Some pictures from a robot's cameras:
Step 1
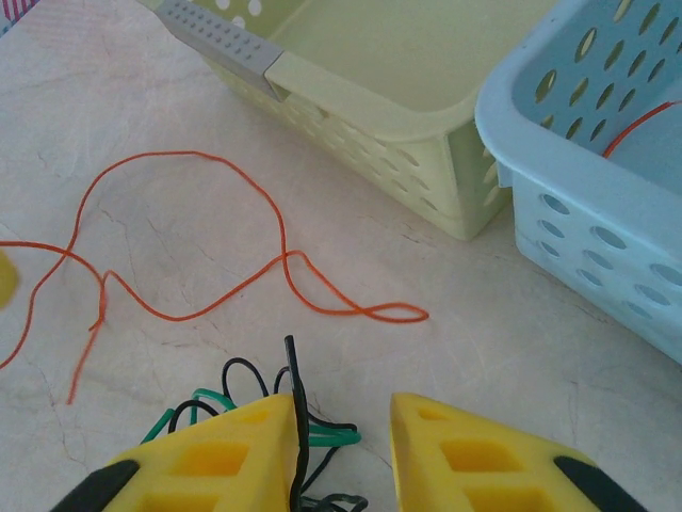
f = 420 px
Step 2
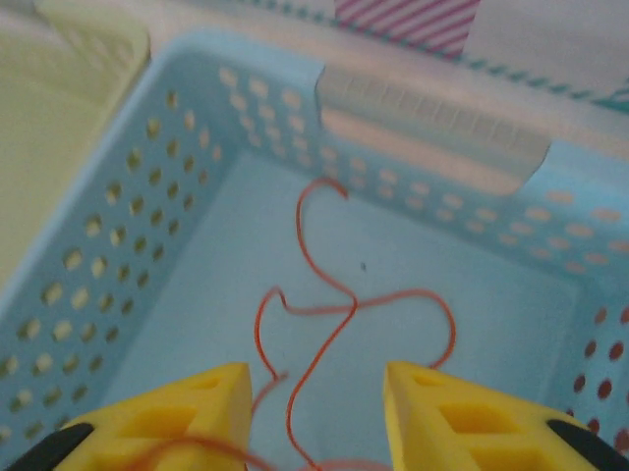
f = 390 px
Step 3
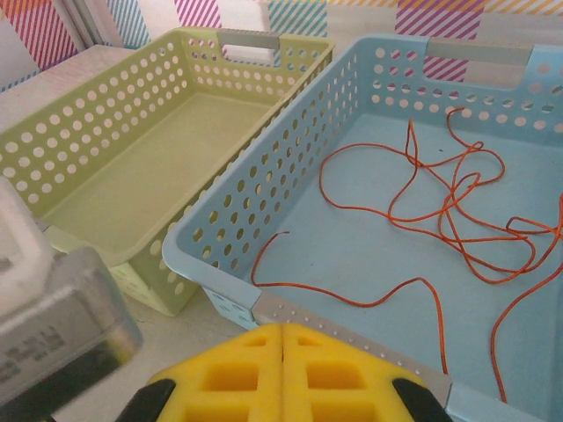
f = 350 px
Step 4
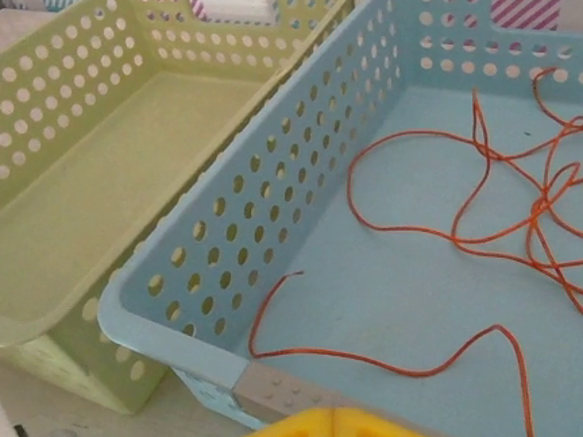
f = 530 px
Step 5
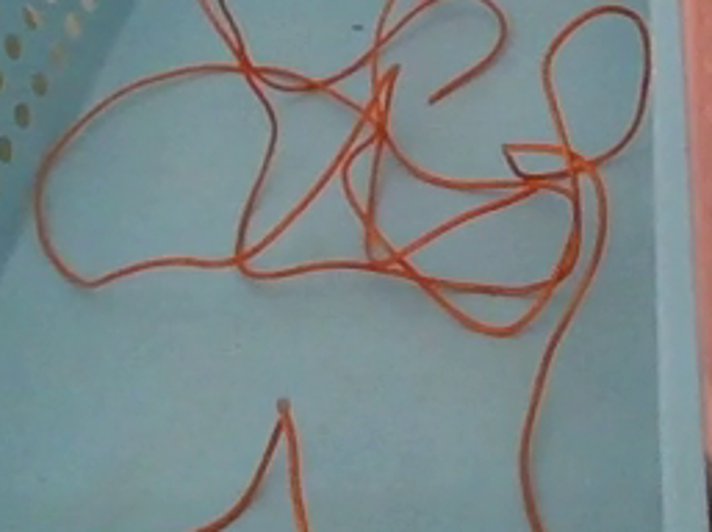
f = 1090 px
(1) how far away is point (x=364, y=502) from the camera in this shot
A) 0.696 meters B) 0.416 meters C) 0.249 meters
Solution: C
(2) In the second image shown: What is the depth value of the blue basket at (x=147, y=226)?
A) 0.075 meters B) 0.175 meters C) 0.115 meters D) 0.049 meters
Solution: B
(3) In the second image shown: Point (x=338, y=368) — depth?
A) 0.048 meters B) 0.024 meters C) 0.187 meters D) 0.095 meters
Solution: C
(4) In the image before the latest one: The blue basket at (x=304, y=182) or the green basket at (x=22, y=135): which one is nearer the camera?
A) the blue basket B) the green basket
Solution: A
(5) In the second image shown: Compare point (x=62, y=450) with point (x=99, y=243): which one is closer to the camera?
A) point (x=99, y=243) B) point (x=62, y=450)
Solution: B
